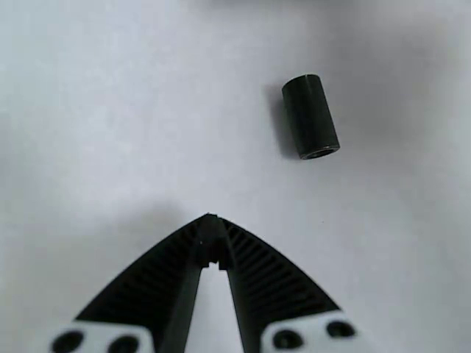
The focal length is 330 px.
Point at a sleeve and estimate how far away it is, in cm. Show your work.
Position in the image: (311, 116)
Opposite edges: (288, 123), (329, 111)
Span in pixels = sqrt((329 - 288)^2 + (123 - 111)^2) = 43 px
Real span ≈ 1.8 cm
Distance from the camera = focal length * real span / span in pixels = 330 * 1.8 / 43 = 13.8 cm
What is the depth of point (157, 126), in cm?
16.2
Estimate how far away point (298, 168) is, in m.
0.15
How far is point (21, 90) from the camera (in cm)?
17.0
